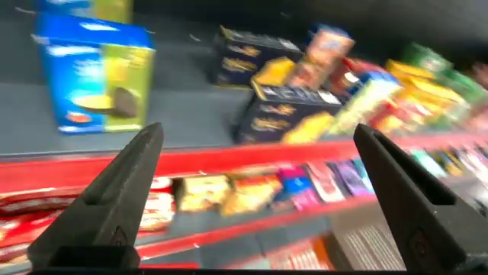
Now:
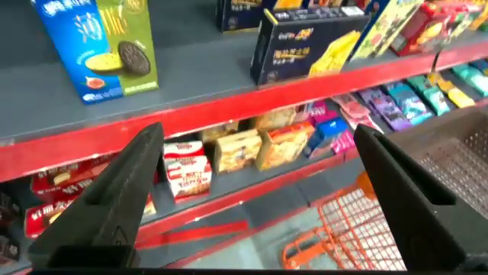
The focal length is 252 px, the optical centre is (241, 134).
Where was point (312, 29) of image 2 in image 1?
[291, 107]
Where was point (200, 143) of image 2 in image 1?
[167, 180]
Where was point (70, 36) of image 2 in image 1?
[66, 75]
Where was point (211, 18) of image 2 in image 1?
[204, 70]
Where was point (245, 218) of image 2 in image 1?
[198, 262]
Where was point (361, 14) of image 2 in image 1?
[336, 102]
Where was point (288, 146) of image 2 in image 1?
[253, 196]
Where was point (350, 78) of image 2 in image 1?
[319, 150]
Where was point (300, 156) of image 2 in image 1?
[263, 208]
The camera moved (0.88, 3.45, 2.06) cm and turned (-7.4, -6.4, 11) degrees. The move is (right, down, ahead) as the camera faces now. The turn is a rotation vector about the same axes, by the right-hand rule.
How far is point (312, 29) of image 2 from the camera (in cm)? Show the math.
Same point in image 1: (291, 107)
Lens distortion: small
Corrected for the turn = (291, 107) rotated by (7.4, 6.4, -11) degrees = (313, 60)
Disparity in y = 60 - 29 = 31 px
Pixels from centre = 60 - 134 = -74 px
Depth = (focal length · move down - pixels from centre · move ahead) / disparity = (252 · 3.45 - (-74) · 2.06) / 31 = (869.4 - (-152.44)) / 31 = 1021.84 / 31 = 33.0 cm
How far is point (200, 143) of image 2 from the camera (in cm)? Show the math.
Same point in image 1: (167, 180)
Lens distortion: small
Corrected for the turn = (167, 180) rotated by (7.4, 6.4, -11) degrees = (204, 156)
Disparity in y = 156 - 143 = 13 px
Pixels from centre = 156 - 134 = 22 px
Depth = (focal length · move down - pixels from centre · move ahead) / disparity = (252 · 3.45 - 22 · 2.06) / 13 = (869.4 - 45.32) / 13 = 824.08 / 13 = 63.4 cm
